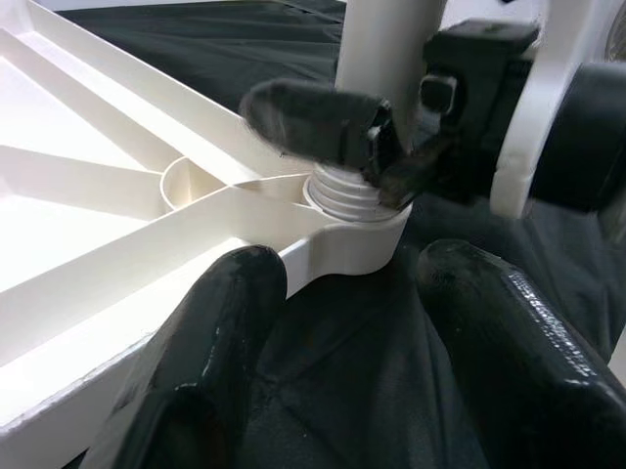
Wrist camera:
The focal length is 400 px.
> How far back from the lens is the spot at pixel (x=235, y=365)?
~6.4 cm
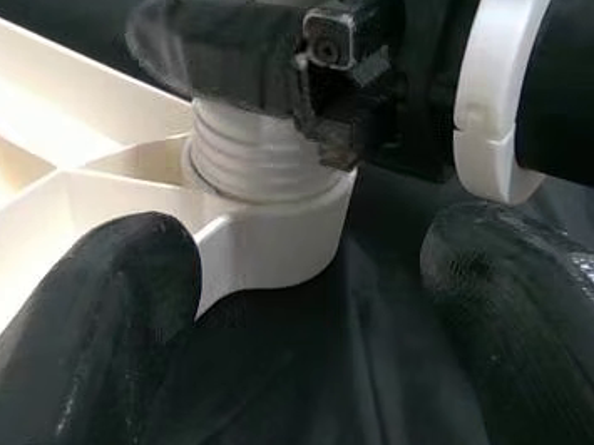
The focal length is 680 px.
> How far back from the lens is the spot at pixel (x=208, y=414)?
~18.3 cm
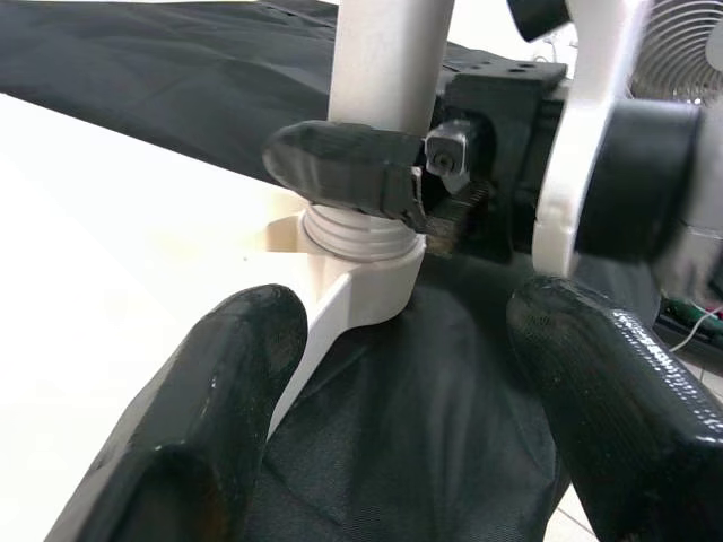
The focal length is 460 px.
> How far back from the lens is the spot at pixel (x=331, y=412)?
~17.0 cm
